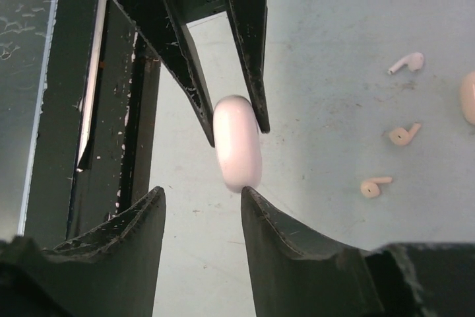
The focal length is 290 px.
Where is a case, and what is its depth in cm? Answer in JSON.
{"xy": [238, 142], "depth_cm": 13.9}
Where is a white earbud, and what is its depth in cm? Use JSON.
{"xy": [413, 61], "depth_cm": 27.8}
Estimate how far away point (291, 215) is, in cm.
29.0
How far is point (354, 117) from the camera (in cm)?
29.0
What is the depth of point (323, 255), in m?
0.064
